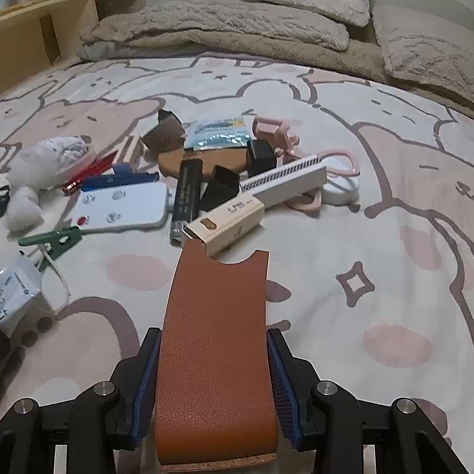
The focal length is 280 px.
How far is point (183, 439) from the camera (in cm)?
8.4
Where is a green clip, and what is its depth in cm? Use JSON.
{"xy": [55, 242], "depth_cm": 19.0}
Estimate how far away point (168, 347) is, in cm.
10.8
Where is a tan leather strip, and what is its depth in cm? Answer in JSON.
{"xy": [213, 399], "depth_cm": 9.3}
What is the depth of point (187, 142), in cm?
26.5
